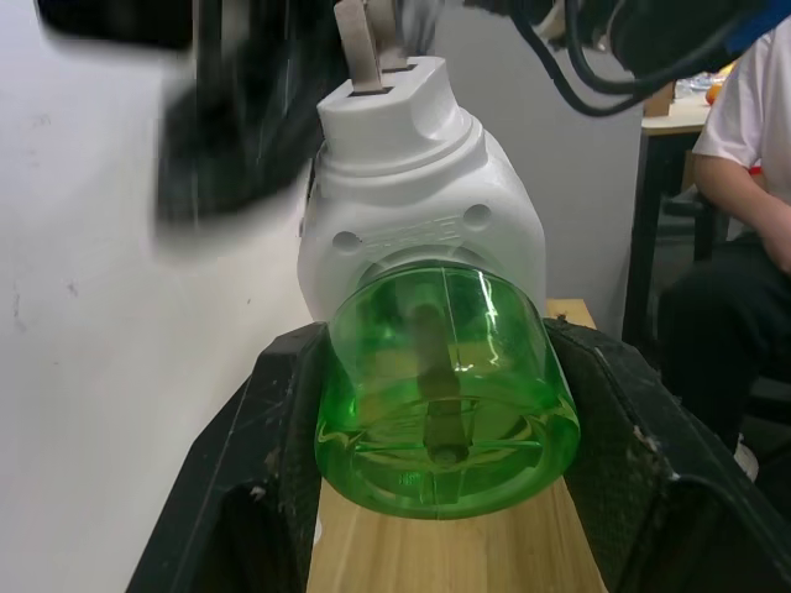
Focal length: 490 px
Would a ruler show the green liquid bottle as wider than 0.018 m? Answer in JSON.
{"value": true}
the white shirt at pixel (748, 124) or the green liquid bottle nearer to camera
Answer in JSON.
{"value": "green liquid bottle"}
